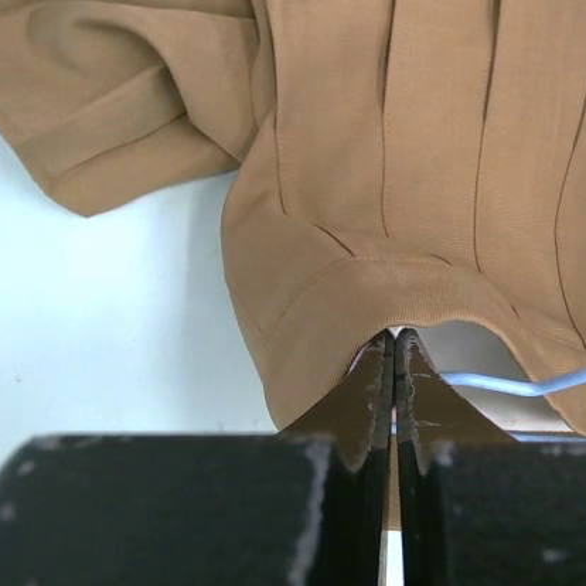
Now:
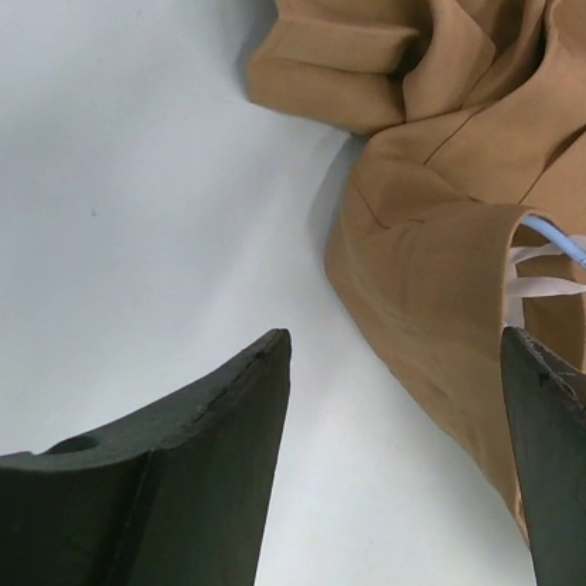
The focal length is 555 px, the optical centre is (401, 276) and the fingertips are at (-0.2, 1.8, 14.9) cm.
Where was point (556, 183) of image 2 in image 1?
[403, 113]
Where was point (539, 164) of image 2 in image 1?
[376, 110]
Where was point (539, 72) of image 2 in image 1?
[278, 49]
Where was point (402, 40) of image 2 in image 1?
[158, 79]
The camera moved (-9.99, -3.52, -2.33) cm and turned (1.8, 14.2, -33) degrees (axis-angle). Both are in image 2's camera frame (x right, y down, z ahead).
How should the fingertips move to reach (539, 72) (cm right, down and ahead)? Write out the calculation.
In image 1: (278, 49)
Lens distortion: small
Corrected for the turn = (278, 49) rotated by (-1.8, -14.2, 33) degrees = (285, -15)
Parallax in x = 285 - 539 = -254 px
Pixels from centre = 285 - 401 = -116 px
Depth = (focal length × move right - pixels from centre × move ahead) / parallax = (555 × (-9.99) - (-116) × (-2.33)) / (-254) = (-5544.45 - 270.28) / (-254) = -5814.73 / (-254) = 22.9 cm
Right of the camera = (x - centre x) × depth / focal length = (539 - 401) × 22.9 / 555 = 5.7 cm
Down from the camera = (y - centre y) × depth / focal length = (72 - 276) × 22.9 / 555 = -8.4 cm
Offset = (right, down, depth) - fingertips = (5.7, -8.4, 22.9) - (-0.2, 1.8, 14.9) = (5.9, -10.2, 8.0) cm
Between the fingers? no
